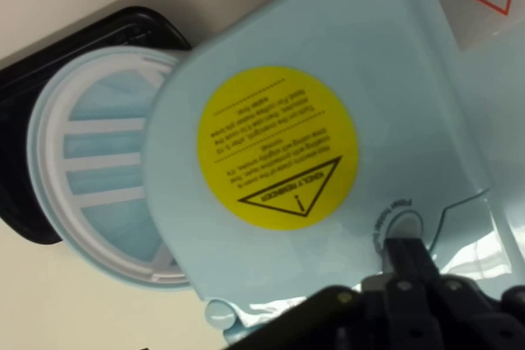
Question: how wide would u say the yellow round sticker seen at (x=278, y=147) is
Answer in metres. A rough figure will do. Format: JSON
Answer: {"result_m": 0.07}

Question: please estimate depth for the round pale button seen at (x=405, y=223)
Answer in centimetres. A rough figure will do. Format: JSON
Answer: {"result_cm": 17}

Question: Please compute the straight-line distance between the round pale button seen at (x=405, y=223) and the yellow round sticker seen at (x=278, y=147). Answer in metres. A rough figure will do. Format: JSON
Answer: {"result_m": 0.06}

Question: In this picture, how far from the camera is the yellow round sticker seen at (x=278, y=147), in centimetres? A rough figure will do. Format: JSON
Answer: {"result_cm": 17}

